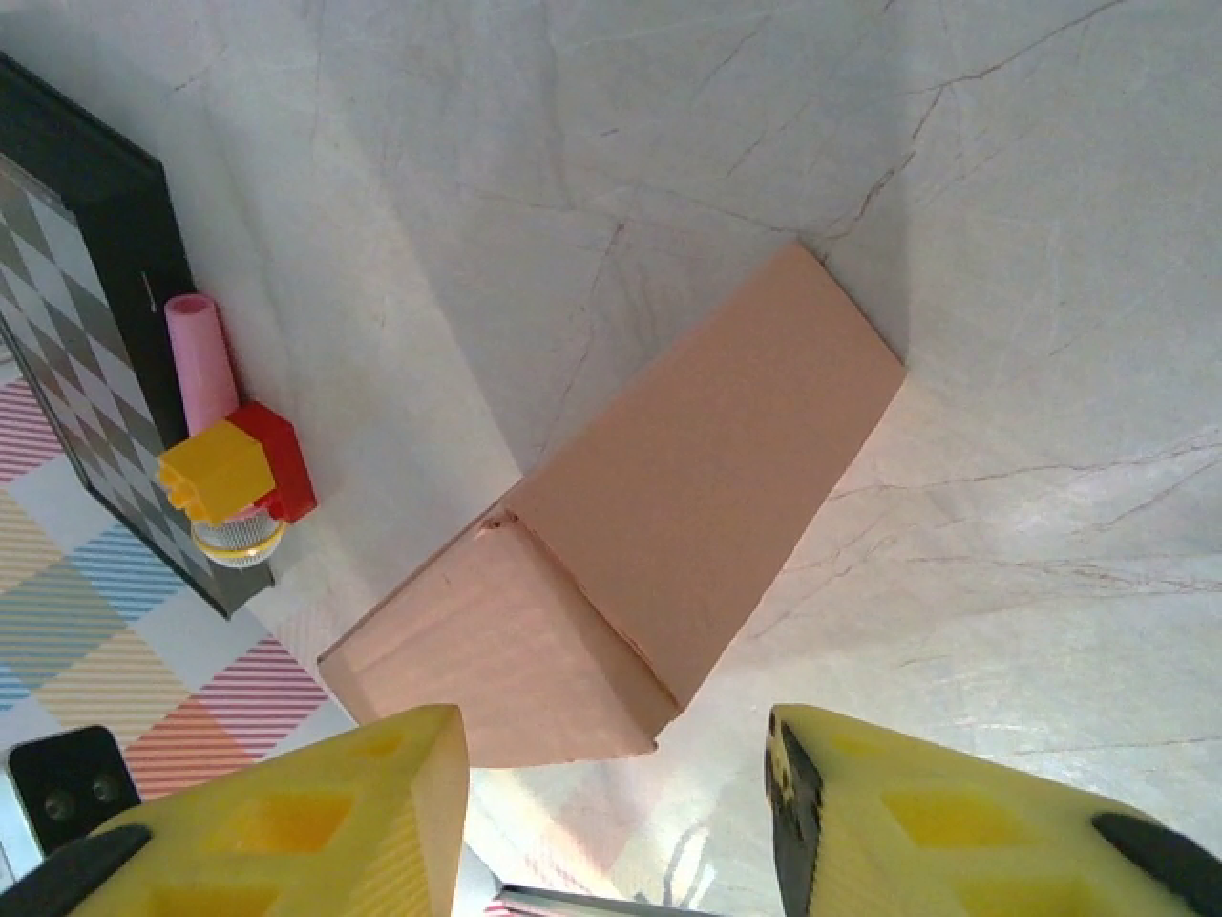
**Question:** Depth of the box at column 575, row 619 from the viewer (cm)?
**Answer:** 10.8

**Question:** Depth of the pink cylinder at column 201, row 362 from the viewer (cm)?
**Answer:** 37.0

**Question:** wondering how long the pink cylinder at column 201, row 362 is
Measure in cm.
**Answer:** 6.8

